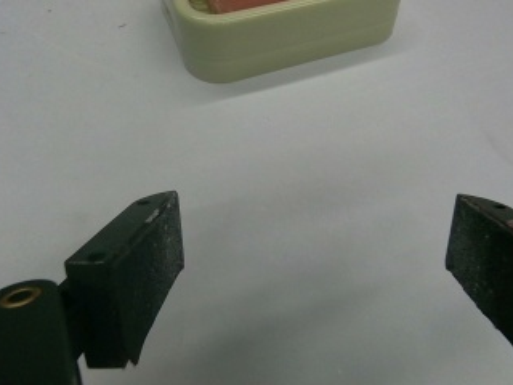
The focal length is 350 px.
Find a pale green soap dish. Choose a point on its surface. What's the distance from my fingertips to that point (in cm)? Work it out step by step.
Where the fingertips would meet: pixel (310, 215), depth ≈ 11.4 cm
Pale green soap dish: pixel (239, 44), depth ≈ 16.1 cm
Forward = object depth − fingertip depth = 16.1 − 11.4 = 4.7 cm
Right of the fingertips ≈ -2.9 cm
Down from the fingertips ≈ -7.7 cm
Total distance = √(forward² + right² + down²) = √(4.7² + (-2.9)² + (-7.7)²) = 9.5 cm
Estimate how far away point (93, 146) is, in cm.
15.6
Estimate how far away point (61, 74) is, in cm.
17.5
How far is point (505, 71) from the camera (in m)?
0.19
